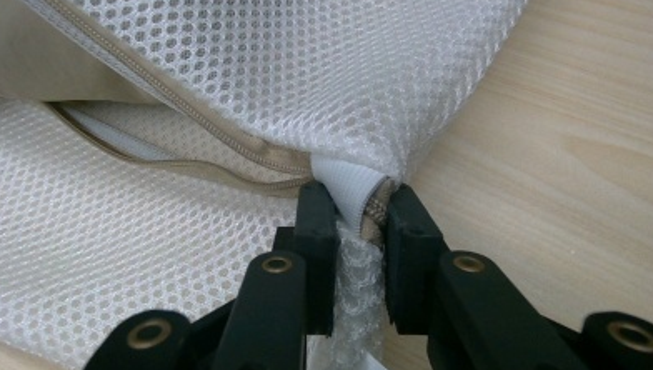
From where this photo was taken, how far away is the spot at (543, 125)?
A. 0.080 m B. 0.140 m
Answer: B
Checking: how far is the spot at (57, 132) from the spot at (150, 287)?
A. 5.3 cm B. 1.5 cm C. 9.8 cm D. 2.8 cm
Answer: C
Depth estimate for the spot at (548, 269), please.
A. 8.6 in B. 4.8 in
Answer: B
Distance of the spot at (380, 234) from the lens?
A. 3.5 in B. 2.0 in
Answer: A
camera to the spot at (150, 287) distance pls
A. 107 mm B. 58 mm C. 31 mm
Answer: A
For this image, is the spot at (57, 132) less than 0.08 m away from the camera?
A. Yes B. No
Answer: B
